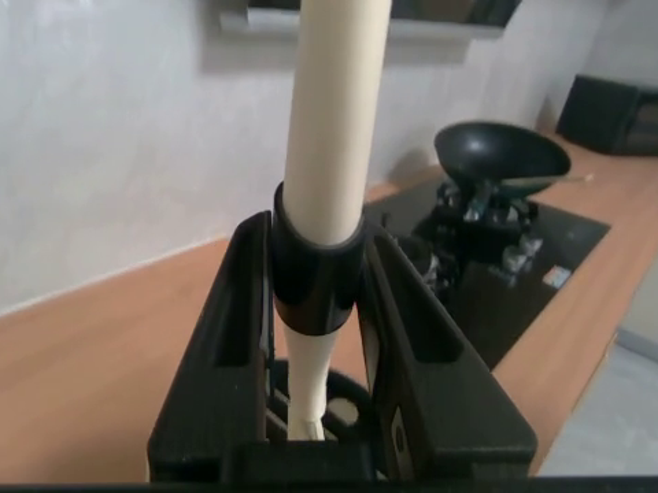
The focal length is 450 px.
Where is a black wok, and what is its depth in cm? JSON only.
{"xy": [490, 151], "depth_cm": 96.1}
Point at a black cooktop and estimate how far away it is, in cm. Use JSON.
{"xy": [495, 306], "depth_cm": 64.8}
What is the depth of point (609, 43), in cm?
154.4
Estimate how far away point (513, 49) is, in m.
1.196
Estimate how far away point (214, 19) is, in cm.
60.5
